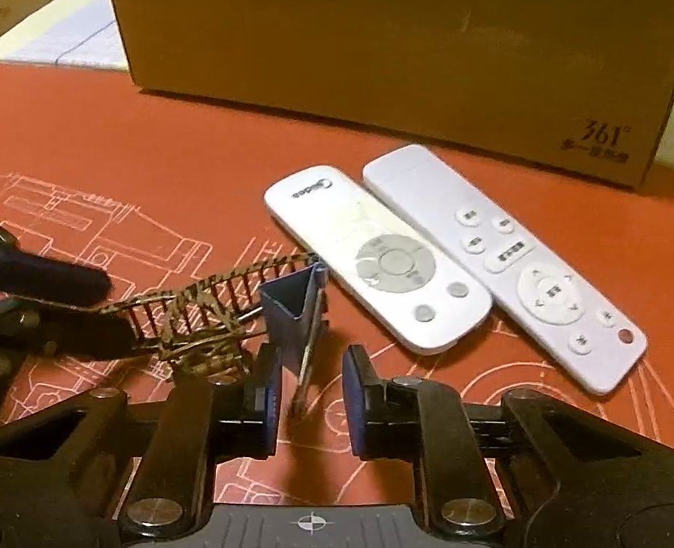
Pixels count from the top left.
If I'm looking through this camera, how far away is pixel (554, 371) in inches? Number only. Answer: 7.6
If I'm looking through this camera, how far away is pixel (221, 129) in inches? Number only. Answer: 12.2
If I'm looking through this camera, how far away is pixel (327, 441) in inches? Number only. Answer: 7.1
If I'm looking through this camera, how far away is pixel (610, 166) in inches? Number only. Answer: 10.0
